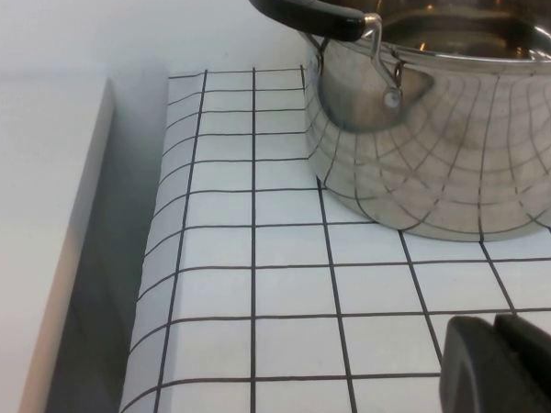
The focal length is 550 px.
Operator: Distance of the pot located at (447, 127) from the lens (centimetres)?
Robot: Roughly 31.0 centimetres from the viewpoint.
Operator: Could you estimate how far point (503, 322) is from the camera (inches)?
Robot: Around 4.2 inches.
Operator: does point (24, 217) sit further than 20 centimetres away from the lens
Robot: Yep.
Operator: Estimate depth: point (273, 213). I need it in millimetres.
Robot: It's roughly 394 millimetres from the lens.
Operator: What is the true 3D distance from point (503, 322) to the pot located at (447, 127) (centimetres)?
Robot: Roughly 22.0 centimetres in a straight line.
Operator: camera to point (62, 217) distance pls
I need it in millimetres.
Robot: It's about 407 millimetres away.
